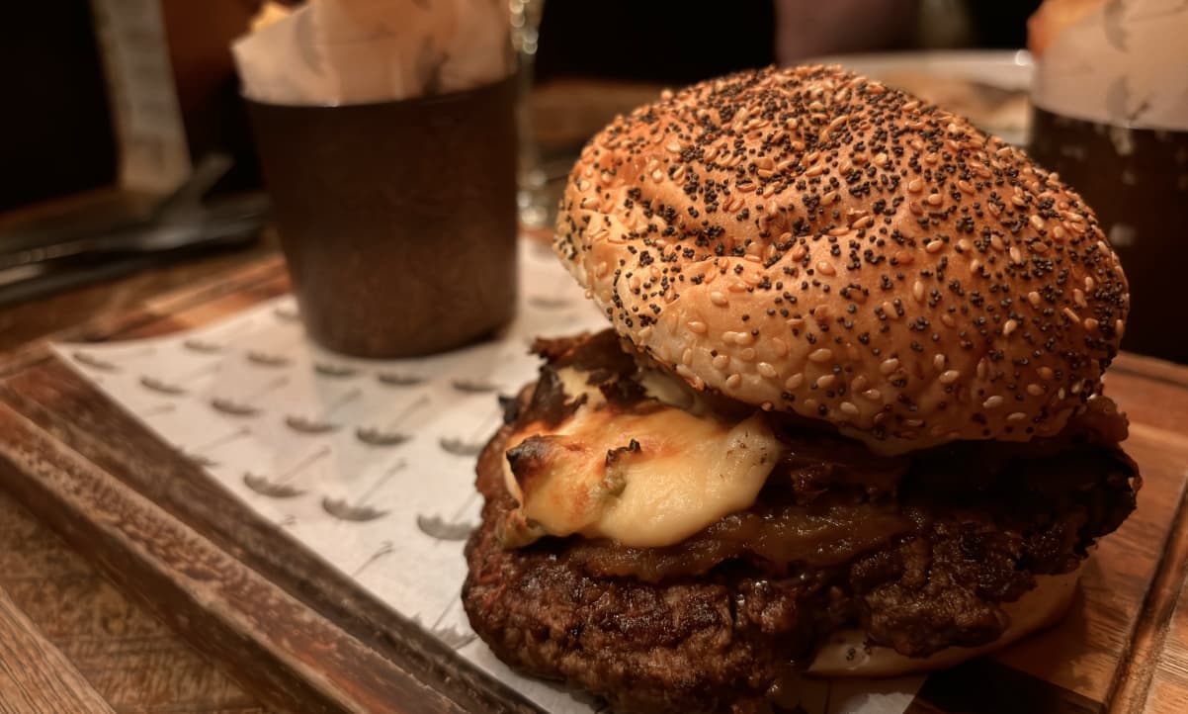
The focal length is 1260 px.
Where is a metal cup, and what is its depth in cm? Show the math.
Position in the image: (397, 218)
Endpoints: (349, 106), (452, 346)
Size in pixels = √((452 - 349)² + (346 - 106)²) = 261 px
Actual size ≈ 7.6 cm
Distance = focal length · actual size / size in pixels = 1260 · 7.6 / 261 = 36.7 cm
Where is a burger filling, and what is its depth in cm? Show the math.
Position in the image: (799, 501)
Endpoints: (480, 478), (1112, 530)
Size in pixels = √((1112 - 480)² + (530 - 478)²) = 634 px
Actual size ≈ 12.0 cm
Distance = focal length · actual size / size in pixels = 1260 · 12.0 / 634 = 23.8 cm
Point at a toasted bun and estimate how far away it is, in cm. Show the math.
Position in the image: (845, 257)
Endpoints: (569, 181), (1121, 337)
Size in pixels = √((1121 - 569)² + (337 - 181)²) = 574 px
Actual size ≈ 10.6 cm
Distance = focal length · actual size / size in pixels = 1260 · 10.6 / 574 = 23.3 cm
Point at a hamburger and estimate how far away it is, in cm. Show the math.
Position in the image: (805, 404)
Endpoints: (519, 670), (1047, 171)
Size in pixels = √((1047 - 519)² + (670 - 171)²) = 726 px
Actual size ≈ 13.7 cm
Distance = focal length · actual size / size in pixels = 1260 · 13.7 / 726 = 23.8 cm
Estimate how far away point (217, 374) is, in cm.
37.2
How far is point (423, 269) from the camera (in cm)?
37.4
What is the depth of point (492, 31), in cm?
35.9
